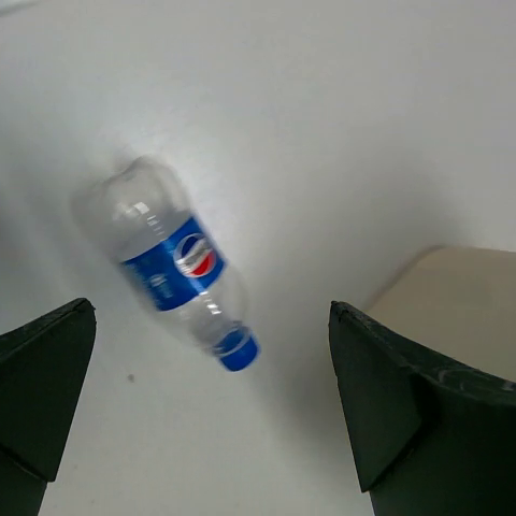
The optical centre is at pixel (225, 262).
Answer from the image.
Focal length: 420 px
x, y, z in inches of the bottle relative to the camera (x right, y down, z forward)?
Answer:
[-2.0, -1.0, 10.0]
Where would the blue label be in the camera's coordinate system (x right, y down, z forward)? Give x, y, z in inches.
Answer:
[-1.0, 0.0, 10.1]
